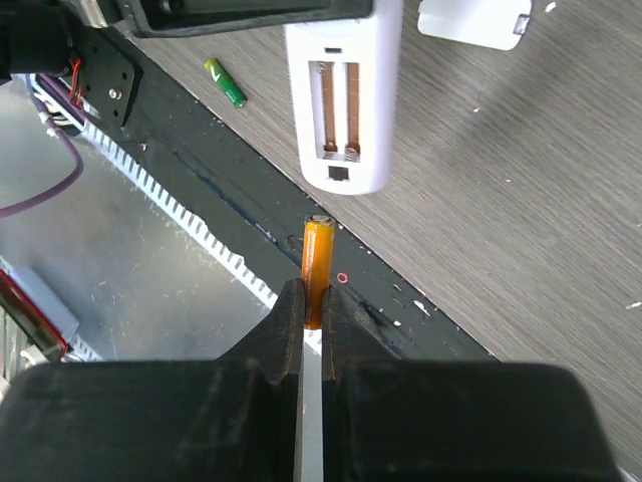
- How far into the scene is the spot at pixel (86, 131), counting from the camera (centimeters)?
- 41.6 centimeters
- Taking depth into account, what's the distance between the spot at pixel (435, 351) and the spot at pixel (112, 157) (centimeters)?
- 37.4 centimeters
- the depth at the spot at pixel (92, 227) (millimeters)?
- 479 millimeters
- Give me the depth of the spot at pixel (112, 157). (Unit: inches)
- 16.3 inches
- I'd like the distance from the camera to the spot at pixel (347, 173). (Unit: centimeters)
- 18.6 centimeters
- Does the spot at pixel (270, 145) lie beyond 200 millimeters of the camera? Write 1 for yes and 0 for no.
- 1
